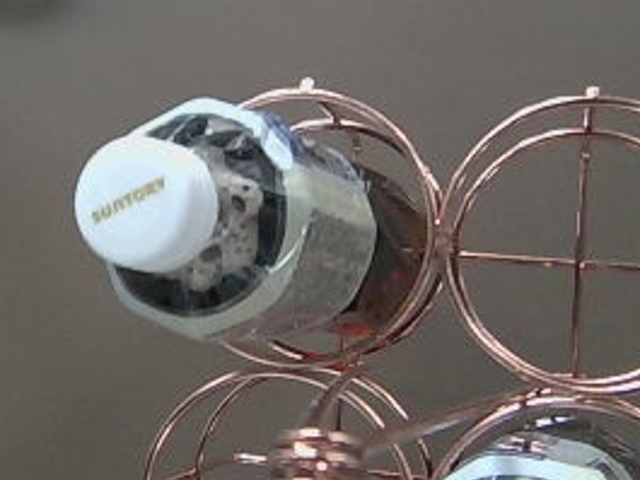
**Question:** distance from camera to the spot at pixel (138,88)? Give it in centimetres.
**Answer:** 54.7 centimetres from the camera.

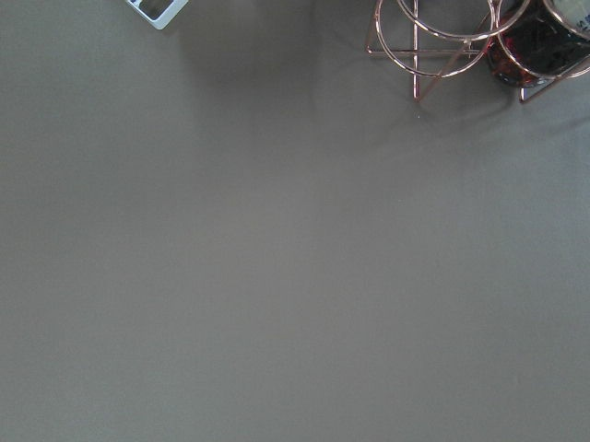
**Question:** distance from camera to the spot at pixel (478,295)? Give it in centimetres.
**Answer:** 35.9 centimetres from the camera.

